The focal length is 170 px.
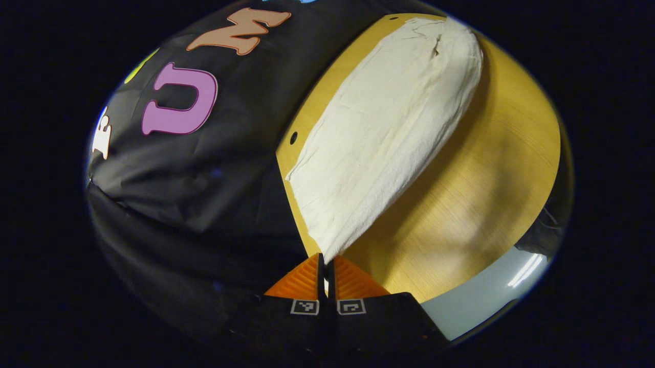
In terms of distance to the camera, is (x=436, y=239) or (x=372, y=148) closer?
(x=436, y=239)

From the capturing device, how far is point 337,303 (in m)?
0.07

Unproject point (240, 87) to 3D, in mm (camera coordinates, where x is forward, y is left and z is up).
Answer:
(394, 293, 385)

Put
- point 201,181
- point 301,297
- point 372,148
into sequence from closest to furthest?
point 301,297 < point 372,148 < point 201,181

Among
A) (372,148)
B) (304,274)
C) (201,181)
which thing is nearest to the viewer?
(304,274)

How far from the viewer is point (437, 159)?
16.8cm

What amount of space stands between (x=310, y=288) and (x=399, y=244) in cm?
15.2

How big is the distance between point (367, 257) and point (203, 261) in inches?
25.06

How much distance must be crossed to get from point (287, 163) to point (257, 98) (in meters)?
0.30

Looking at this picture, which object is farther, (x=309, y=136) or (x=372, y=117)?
(x=309, y=136)

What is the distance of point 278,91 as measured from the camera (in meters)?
0.48

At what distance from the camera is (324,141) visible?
0.35 meters

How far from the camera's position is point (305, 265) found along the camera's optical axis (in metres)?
0.12

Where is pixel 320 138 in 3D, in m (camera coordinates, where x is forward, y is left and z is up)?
(0.369, 0.015, 0.133)

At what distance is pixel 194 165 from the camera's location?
454mm

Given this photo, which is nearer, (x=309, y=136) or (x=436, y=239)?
(x=436, y=239)

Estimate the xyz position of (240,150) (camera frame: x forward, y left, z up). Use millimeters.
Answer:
(552, 332, 164)

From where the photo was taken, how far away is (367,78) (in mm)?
269

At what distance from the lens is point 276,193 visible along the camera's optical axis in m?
0.72

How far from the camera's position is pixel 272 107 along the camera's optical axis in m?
0.52

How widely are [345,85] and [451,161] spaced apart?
0.33 metres

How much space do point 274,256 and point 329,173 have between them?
1.853 feet

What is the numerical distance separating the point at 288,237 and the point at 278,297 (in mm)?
782
